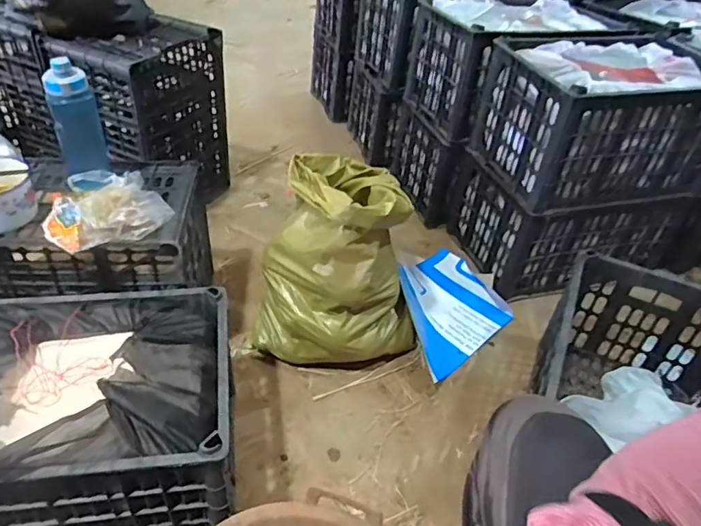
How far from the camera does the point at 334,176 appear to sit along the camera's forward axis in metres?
1.172

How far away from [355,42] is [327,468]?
1.375 meters

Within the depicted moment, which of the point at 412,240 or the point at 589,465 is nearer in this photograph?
the point at 589,465

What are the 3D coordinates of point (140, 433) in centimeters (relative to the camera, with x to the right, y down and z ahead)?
(-29.5, 24.0, 74.7)

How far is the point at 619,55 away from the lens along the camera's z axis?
1228mm

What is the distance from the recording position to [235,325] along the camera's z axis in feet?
4.184

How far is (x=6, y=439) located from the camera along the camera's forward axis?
72.8cm

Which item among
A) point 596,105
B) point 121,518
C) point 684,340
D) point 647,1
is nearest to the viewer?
point 121,518

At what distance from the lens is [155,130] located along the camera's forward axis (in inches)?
50.03

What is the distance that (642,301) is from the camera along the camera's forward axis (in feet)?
3.974

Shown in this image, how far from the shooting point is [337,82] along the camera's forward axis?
197.5 centimetres

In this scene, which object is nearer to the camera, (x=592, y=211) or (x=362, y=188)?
(x=362, y=188)

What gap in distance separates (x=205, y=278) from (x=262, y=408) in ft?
1.086

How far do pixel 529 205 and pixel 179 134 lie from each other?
863 mm

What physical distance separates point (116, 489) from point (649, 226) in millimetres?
1434

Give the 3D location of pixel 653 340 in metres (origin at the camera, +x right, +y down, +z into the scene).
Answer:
(0.700, 0.180, 1.266)

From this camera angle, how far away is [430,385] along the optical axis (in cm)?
115.9

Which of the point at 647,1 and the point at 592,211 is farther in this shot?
the point at 647,1

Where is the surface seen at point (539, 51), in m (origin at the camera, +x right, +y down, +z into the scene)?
(0.421, -0.471, 1.216)

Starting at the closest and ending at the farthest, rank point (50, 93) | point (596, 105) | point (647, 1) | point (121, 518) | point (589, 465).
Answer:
point (589, 465) < point (121, 518) < point (50, 93) < point (596, 105) < point (647, 1)

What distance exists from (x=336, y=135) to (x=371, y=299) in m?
0.993

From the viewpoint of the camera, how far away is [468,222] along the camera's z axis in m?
1.469

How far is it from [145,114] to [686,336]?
1.329 meters
